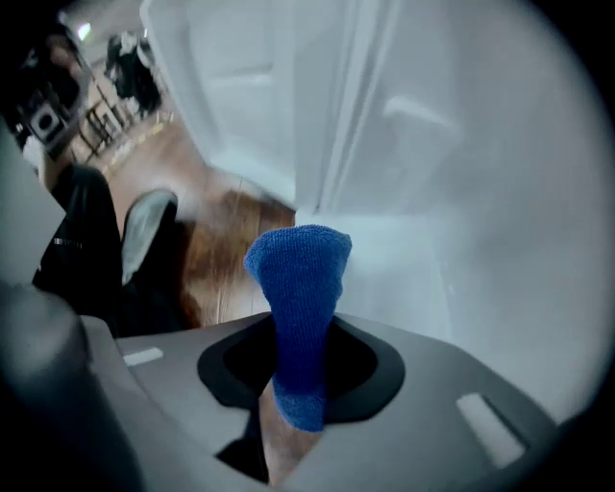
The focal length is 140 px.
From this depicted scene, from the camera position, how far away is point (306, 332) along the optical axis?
7.0cm

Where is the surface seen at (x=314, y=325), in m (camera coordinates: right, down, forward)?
(0.003, 0.044, 0.071)

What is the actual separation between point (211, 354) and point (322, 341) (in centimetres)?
5.6

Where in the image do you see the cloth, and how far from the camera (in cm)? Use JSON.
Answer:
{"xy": [299, 279], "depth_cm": 7.5}

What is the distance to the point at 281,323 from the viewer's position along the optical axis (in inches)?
2.85

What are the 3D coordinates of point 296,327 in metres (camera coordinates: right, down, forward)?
(-0.006, 0.044, 0.070)

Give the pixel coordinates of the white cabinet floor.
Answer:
(405,258)

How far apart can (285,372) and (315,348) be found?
26 mm

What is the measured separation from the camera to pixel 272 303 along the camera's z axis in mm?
76

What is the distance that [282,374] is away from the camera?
0.07m

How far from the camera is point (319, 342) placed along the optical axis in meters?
0.07

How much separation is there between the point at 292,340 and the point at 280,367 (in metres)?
0.03

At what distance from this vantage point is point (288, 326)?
0.07m

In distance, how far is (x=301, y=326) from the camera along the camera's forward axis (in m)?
0.07

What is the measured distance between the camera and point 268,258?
0.08 m
